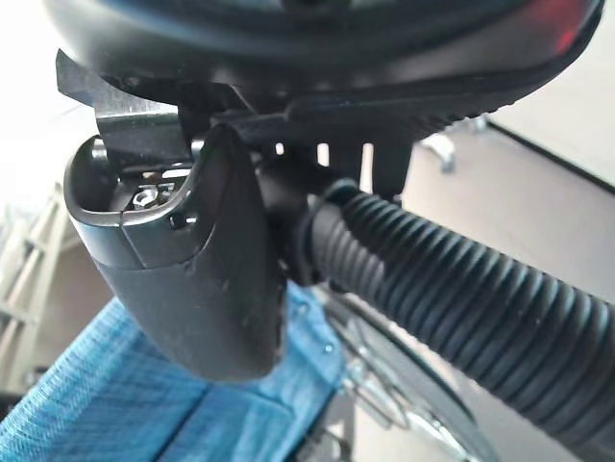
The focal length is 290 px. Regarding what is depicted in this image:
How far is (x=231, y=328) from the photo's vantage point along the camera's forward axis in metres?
0.072

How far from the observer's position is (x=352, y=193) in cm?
7.7

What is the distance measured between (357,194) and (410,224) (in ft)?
0.053

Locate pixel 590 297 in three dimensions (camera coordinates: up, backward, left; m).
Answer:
(-0.012, -0.058, -0.057)

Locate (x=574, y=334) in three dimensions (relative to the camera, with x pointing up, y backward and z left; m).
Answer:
(-0.018, -0.053, -0.050)

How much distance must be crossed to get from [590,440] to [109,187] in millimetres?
104

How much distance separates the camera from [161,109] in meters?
0.055

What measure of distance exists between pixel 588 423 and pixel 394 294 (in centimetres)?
3.9

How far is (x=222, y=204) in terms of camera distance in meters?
0.058

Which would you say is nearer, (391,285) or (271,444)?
(391,285)

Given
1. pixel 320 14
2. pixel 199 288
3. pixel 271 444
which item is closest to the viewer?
pixel 320 14

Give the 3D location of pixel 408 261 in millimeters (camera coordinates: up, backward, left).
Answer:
(-5, -64, -23)

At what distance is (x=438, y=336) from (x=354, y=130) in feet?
0.160

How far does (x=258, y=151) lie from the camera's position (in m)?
0.081

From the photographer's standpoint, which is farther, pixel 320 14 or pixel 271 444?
pixel 271 444

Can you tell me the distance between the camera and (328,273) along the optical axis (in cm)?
7.8

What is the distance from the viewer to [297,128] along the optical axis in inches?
2.65

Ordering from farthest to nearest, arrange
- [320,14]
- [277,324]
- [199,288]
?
[277,324]
[199,288]
[320,14]

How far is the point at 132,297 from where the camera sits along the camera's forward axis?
63 mm

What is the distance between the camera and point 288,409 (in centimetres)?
29.1

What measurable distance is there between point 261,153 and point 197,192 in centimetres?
3.2
